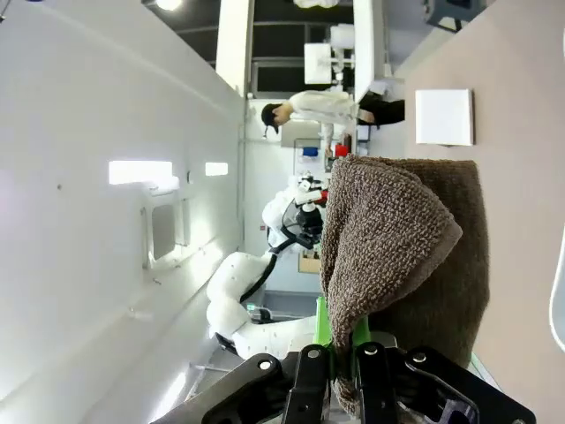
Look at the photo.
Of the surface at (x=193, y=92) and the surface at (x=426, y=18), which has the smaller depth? surface at (x=426, y=18)
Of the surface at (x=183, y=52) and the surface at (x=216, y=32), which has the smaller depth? surface at (x=183, y=52)
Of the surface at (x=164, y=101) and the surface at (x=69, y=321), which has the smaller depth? surface at (x=69, y=321)
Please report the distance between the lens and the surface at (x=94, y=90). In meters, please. 1.83
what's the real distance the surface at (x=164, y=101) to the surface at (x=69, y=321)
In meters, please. 2.20
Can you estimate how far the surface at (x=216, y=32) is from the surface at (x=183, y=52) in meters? 3.03
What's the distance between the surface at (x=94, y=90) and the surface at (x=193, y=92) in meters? 1.89
